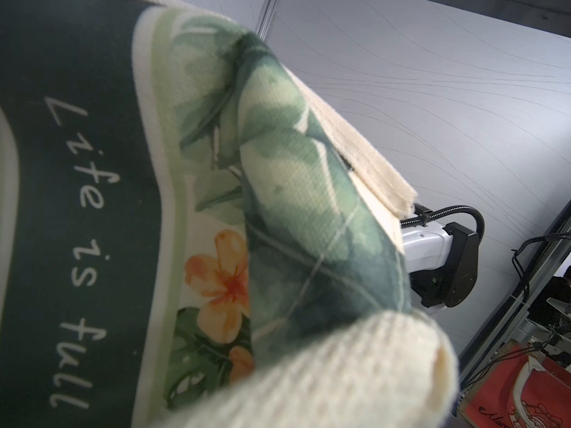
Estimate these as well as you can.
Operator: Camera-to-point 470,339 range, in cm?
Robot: 64.1
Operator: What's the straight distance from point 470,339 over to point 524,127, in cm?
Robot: 52.9
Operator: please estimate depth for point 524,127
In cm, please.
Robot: 56.5
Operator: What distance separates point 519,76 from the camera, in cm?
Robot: 56.2
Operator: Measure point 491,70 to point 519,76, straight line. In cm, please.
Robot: 6.1
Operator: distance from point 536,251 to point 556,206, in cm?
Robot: 11.0
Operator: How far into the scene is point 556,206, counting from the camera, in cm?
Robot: 54.9
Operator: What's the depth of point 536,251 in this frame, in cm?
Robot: 55.9
